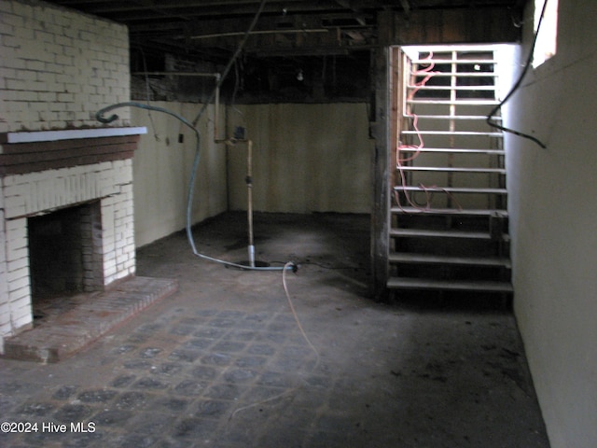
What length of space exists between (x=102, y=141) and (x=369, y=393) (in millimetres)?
3270

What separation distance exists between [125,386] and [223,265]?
3.24 meters

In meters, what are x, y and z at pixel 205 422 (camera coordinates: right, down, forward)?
(-0.55, 1.18, 3.59)

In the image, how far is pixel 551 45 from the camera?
13.4ft

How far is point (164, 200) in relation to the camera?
874 cm

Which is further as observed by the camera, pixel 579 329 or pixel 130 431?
pixel 130 431

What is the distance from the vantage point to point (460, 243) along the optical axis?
21.5ft

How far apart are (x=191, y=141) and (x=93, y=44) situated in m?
4.01

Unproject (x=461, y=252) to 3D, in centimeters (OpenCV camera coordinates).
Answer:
(172, 30, 636)

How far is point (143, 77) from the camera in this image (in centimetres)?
787

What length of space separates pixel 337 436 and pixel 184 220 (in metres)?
6.35

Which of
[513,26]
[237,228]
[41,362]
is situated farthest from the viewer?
[237,228]

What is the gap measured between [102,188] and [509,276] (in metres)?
3.94

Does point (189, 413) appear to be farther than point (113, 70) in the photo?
No

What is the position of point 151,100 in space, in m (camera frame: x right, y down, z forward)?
(-1.98, -1.67, 8.15)

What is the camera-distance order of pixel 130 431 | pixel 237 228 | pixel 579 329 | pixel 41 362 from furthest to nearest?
1. pixel 237 228
2. pixel 41 362
3. pixel 130 431
4. pixel 579 329

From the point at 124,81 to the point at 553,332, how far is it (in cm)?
452

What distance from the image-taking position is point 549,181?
369cm

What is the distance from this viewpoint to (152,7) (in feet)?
16.5

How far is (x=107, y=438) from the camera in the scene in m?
3.41

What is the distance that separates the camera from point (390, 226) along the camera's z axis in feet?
20.1

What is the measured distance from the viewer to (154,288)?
5895 mm

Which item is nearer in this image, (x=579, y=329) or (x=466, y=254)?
(x=579, y=329)
